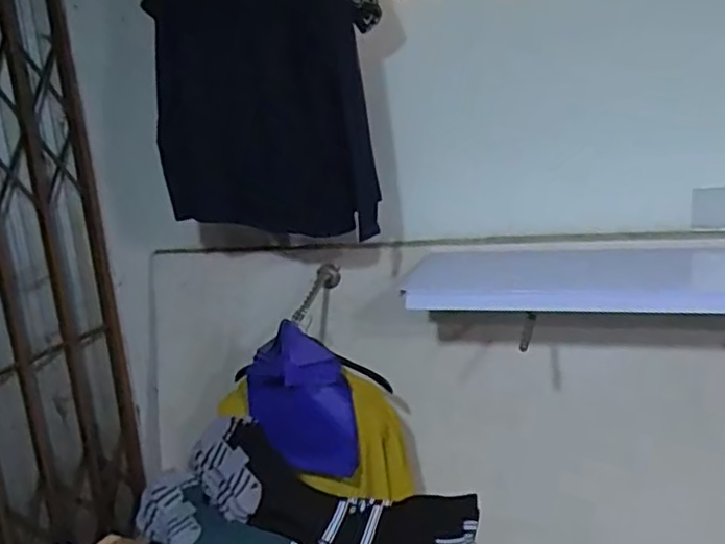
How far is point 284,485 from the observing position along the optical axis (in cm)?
128.8

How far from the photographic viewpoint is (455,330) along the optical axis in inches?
63.91

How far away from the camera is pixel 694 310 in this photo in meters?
1.46

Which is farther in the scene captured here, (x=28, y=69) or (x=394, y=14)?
(x=28, y=69)

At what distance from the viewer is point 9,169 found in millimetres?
1803

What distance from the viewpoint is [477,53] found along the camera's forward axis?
61.52 inches

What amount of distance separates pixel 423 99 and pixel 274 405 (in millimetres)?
804

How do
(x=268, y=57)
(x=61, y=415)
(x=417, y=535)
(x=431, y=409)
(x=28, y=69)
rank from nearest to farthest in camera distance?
(x=417, y=535)
(x=268, y=57)
(x=431, y=409)
(x=28, y=69)
(x=61, y=415)

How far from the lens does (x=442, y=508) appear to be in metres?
1.05

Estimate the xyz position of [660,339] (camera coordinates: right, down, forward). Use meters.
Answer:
(0.673, 0.151, 1.510)

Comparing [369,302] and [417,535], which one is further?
[369,302]

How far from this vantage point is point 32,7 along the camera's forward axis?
1807 millimetres

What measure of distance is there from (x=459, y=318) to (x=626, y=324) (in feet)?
1.24

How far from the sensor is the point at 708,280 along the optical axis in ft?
4.83

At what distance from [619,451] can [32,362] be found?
5.224ft

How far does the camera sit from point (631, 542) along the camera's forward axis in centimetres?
157.0

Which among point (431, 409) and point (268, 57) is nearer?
point (268, 57)

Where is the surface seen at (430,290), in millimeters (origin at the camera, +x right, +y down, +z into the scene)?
(173, 45, 1696)

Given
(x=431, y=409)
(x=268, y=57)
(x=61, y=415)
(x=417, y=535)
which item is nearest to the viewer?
(x=417, y=535)

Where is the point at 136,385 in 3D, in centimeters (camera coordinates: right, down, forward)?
(-71.7, 35.7, 212.6)

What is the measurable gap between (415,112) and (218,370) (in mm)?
897

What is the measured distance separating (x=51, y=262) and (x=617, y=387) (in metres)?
1.58

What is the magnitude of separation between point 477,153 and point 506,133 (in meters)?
0.09
